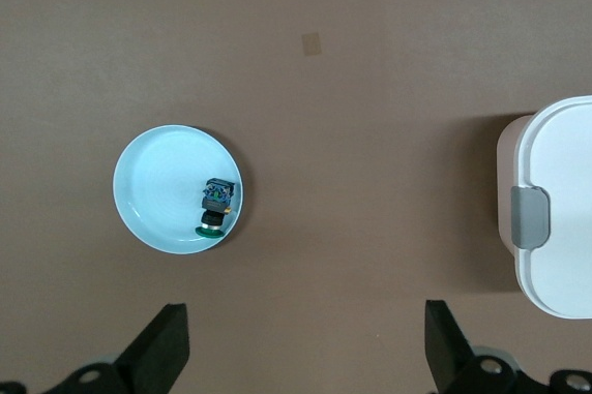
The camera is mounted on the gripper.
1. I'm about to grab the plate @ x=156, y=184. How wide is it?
Looks like 18.8 centimeters.
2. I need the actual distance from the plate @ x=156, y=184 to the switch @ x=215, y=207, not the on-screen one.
It's about 10.2 centimeters.
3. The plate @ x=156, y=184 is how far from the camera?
Depth: 57.6 centimeters.
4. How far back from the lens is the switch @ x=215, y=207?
Close to 54.9 centimeters.
